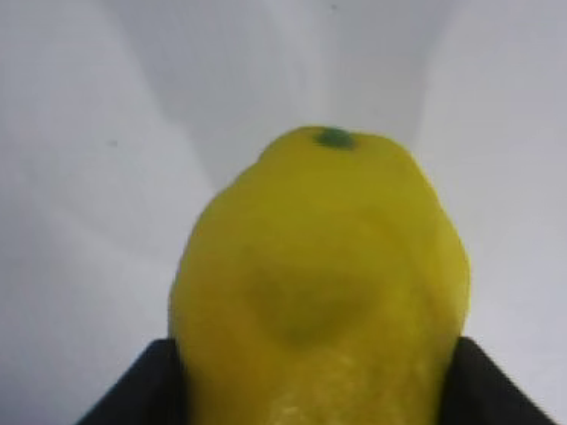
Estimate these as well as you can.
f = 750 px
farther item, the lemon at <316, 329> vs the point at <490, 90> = The point at <490, 90>.
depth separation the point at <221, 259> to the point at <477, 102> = 3.8 cm.
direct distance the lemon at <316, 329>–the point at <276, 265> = 1.1 cm.
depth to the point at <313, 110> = 15.0 cm.
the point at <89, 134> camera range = 15.6 cm.
